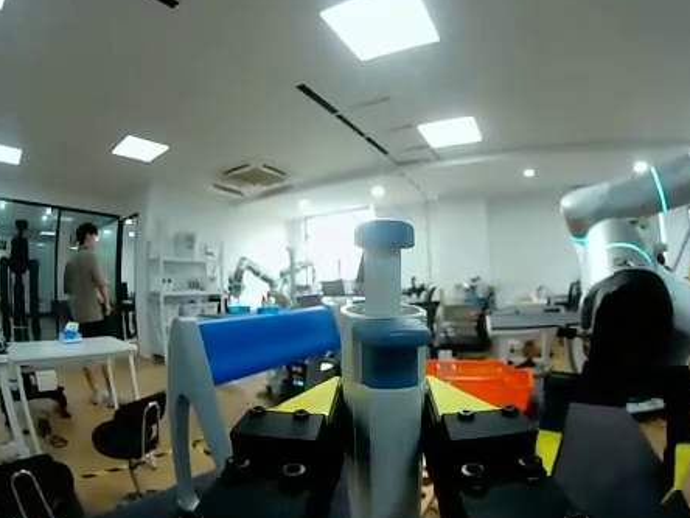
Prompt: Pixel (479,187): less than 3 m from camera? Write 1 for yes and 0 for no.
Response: 0

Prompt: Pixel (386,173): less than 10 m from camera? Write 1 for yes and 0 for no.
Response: 1

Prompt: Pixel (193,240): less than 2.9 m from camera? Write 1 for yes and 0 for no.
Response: 0

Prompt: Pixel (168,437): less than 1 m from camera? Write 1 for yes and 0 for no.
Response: 0

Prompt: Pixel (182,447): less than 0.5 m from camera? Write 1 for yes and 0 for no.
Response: 1

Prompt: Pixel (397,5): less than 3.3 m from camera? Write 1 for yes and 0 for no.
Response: 1

